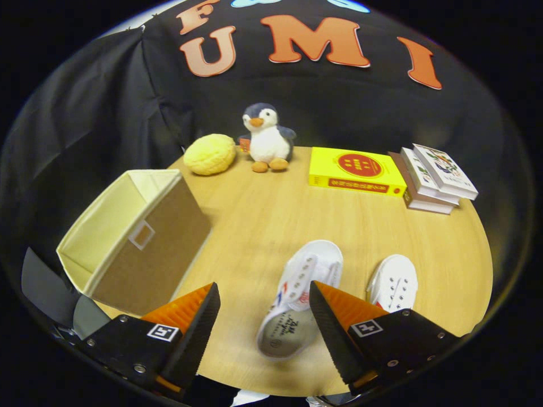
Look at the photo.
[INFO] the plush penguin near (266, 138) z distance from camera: 492 millimeters
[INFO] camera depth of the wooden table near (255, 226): 385 millimeters
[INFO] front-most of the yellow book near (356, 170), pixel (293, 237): pixel (293, 237)
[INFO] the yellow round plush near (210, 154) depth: 497 millimeters
